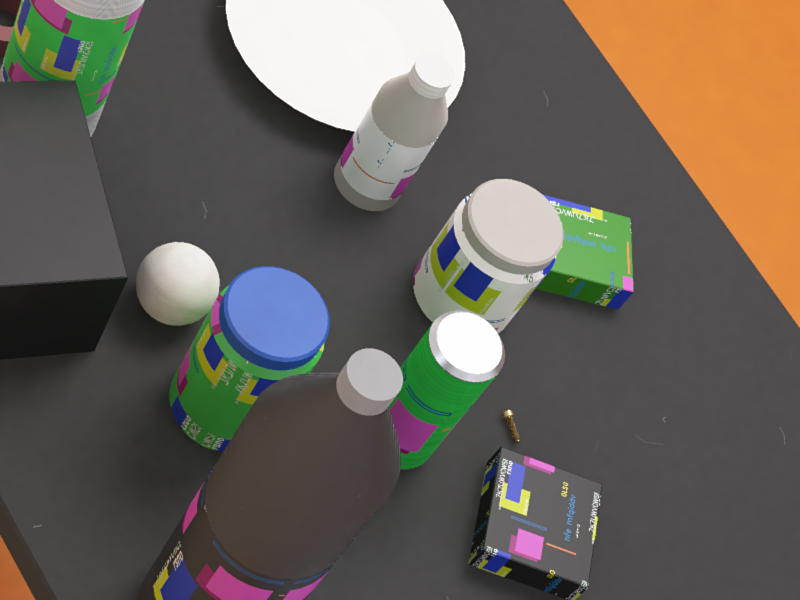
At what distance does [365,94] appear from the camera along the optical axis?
144.0 centimetres

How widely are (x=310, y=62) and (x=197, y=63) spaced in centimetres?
9.2

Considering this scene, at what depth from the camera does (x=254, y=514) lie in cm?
97.9

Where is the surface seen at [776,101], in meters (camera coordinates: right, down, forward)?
(0.589, -0.311, 2.880)

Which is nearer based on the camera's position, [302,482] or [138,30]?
[302,482]

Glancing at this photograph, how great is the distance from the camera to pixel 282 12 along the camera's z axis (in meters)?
1.45

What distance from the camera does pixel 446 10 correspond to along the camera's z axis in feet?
4.90

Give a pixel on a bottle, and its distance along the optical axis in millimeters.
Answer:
[395,135], 1314 millimeters

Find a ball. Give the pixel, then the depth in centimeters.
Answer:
[177,283], 122.5 centimeters

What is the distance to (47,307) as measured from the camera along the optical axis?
1163mm

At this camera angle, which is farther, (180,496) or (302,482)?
(180,496)

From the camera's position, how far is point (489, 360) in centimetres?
118.0

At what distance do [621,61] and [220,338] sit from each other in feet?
5.77

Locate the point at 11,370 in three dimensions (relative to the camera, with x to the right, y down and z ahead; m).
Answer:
(-0.254, 0.046, 1.205)

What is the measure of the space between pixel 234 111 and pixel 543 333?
0.29 meters

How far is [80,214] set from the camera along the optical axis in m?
1.17

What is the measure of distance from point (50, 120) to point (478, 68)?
42.8cm

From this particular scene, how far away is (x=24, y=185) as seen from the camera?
1168 mm

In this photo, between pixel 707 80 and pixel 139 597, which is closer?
pixel 139 597
